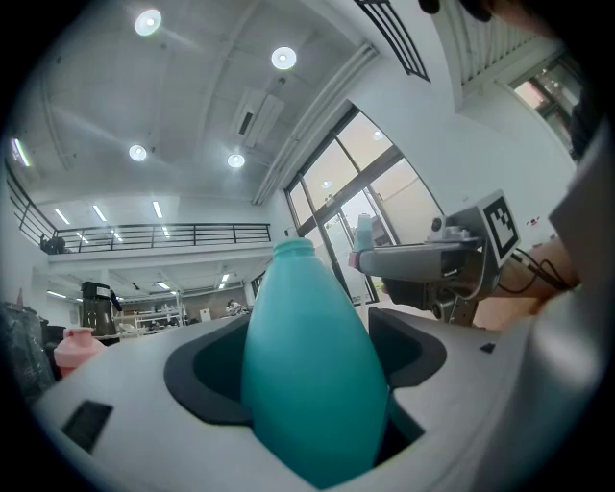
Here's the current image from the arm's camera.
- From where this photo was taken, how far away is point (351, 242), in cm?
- About 330.2cm.
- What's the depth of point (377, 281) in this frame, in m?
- About 3.031m.
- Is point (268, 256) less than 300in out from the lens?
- Yes.
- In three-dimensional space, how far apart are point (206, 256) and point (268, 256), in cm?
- About 172.7cm.
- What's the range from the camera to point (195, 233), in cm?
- About 331.4cm.
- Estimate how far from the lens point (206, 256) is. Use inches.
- About 126.5in.
